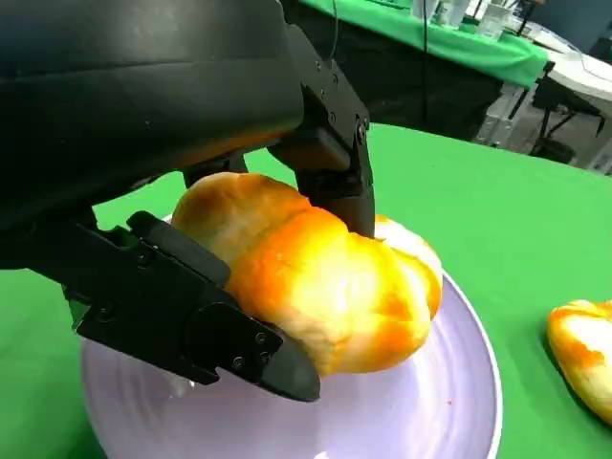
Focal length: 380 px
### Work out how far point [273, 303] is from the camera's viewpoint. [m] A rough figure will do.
0.10 metres.

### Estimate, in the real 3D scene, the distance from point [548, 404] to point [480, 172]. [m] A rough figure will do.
0.30 metres.

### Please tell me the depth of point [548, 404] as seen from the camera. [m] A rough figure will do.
0.21 metres.

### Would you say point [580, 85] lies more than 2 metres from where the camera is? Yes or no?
No.

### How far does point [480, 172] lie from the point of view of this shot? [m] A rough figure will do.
0.45 metres.

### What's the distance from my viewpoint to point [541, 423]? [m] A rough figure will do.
0.20 metres.

